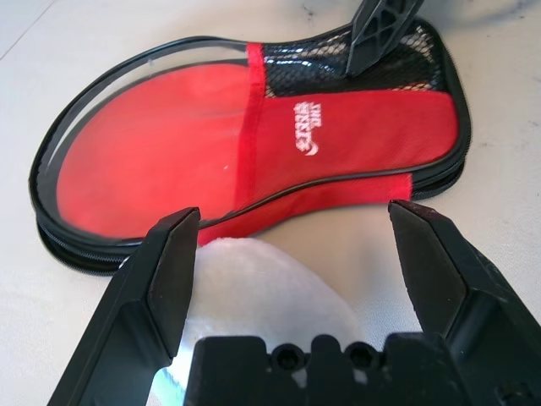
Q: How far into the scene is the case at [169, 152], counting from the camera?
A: Relative to the camera, the case at [169, 152] sits at a depth of 8.8 inches.
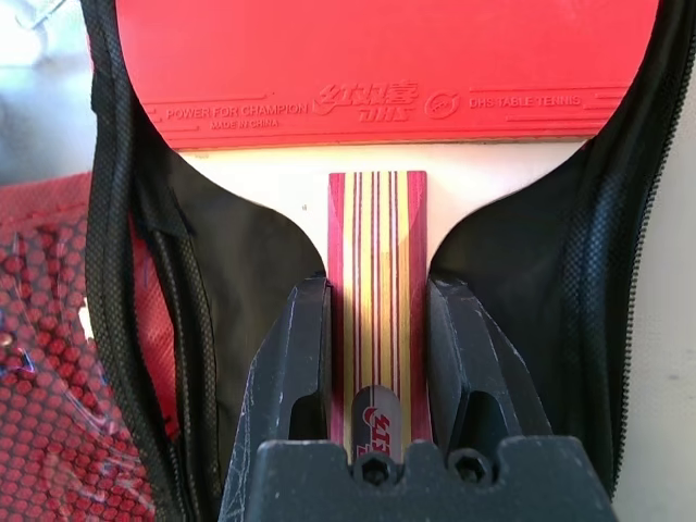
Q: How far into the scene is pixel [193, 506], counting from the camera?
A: Relative to the camera, pixel [193, 506] sits at a depth of 4.7 inches.
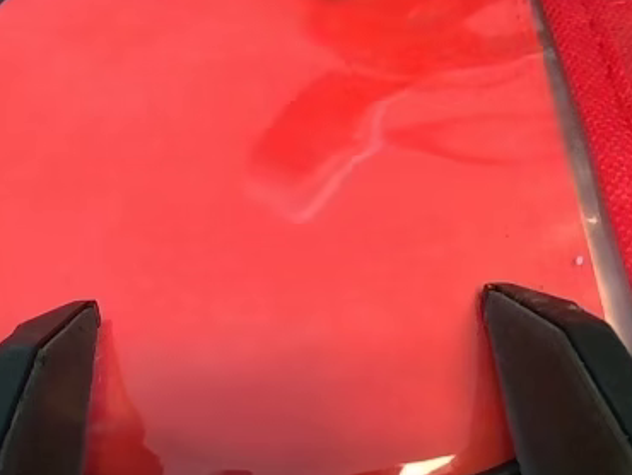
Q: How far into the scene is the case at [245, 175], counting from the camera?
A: Relative to the camera, the case at [245, 175] sits at a depth of 5.8 inches.
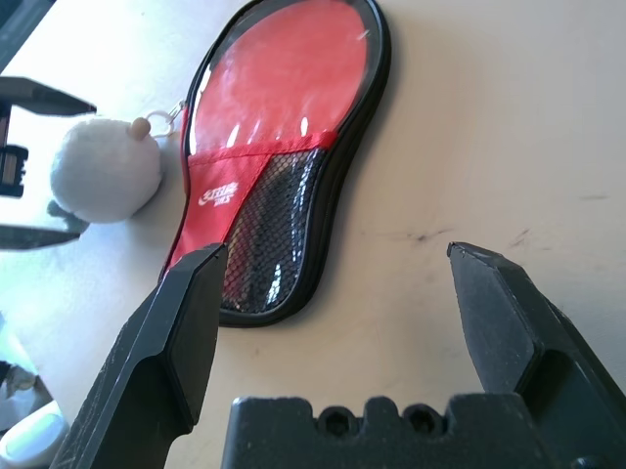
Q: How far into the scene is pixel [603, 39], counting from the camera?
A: Relative to the camera, pixel [603, 39] sits at a depth of 8.2 inches.
